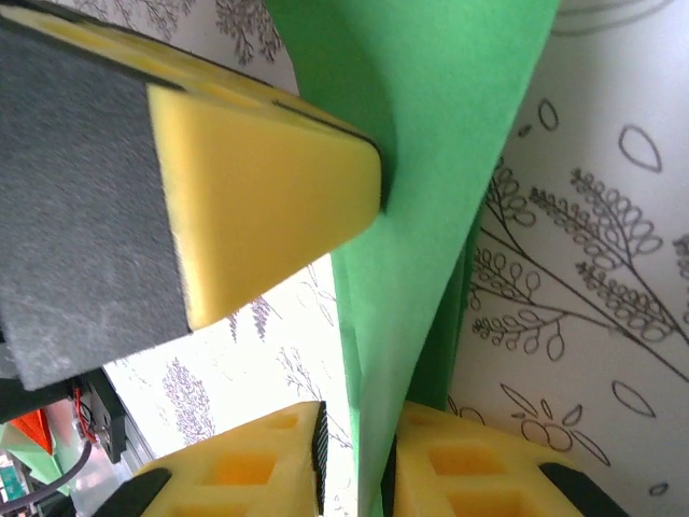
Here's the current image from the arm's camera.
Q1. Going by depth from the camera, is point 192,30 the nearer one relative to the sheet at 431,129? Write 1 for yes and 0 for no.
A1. 0

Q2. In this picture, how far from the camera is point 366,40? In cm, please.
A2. Its depth is about 8 centimeters.

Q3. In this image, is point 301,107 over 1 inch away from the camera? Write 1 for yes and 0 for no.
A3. 1

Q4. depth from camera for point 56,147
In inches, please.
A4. It's roughly 2 inches from the lens.

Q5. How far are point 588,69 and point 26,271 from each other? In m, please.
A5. Close to 0.08 meters.

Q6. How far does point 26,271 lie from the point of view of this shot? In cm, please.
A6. That's 6 centimeters.

